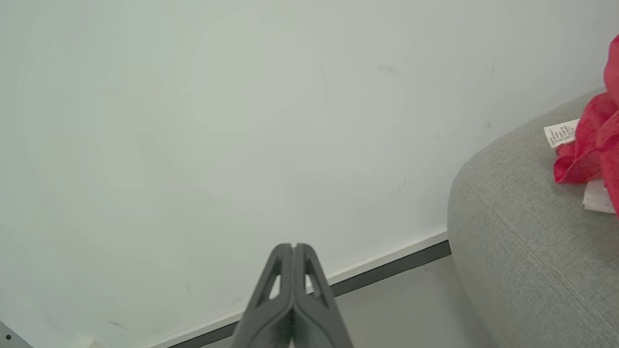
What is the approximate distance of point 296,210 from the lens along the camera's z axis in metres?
0.754

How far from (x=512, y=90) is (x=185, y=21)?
0.589 metres

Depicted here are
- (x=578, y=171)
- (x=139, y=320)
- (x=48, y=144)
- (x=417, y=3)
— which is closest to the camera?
(x=578, y=171)

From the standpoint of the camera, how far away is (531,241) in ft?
0.988

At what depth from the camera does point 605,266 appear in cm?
23.6

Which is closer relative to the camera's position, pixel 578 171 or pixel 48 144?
pixel 578 171

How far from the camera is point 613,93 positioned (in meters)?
0.269

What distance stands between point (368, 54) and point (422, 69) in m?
0.101

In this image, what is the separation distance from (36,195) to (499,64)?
0.978m

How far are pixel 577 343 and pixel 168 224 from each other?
744 mm

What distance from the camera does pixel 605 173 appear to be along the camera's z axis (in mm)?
217

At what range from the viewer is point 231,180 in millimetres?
726

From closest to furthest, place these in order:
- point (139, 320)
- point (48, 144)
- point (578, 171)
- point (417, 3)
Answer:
point (578, 171), point (417, 3), point (48, 144), point (139, 320)

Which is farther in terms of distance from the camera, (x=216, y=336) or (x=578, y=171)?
(x=216, y=336)

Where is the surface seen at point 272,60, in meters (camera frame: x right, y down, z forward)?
(-0.066, -0.197, 0.643)

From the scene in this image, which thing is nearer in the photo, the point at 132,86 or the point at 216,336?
the point at 132,86

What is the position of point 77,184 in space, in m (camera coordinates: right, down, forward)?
(-0.506, 0.020, 0.730)

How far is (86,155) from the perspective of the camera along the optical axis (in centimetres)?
70.6

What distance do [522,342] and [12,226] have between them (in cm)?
102.4

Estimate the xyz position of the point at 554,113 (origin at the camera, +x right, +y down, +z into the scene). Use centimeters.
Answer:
(29.1, -7.2, 42.9)

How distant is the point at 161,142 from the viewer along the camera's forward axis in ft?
2.283

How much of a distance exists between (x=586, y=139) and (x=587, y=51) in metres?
0.459

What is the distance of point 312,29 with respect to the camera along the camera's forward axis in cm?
62.4
